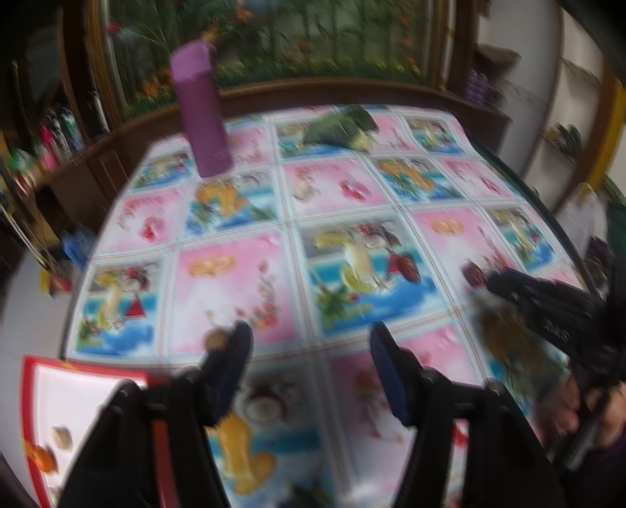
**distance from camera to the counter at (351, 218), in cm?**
27.9 cm

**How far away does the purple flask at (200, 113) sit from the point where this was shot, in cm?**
26.3 cm

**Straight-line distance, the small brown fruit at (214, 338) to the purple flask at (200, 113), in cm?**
29.4 cm

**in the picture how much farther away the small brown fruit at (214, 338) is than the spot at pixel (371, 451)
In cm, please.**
4.1 cm

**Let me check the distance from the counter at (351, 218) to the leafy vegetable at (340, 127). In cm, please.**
19.8 cm

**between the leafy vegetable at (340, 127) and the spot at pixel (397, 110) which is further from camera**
the spot at pixel (397, 110)

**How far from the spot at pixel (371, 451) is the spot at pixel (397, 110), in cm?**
60.7 cm

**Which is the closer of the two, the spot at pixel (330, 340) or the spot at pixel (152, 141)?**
the spot at pixel (330, 340)

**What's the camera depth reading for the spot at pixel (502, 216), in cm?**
29.0 cm

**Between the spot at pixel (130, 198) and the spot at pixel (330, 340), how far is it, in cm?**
39.3 cm

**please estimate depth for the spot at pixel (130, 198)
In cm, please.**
32.0 cm

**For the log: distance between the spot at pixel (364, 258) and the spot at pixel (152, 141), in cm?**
130.2 cm

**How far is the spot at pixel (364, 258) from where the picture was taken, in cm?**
24.5 cm

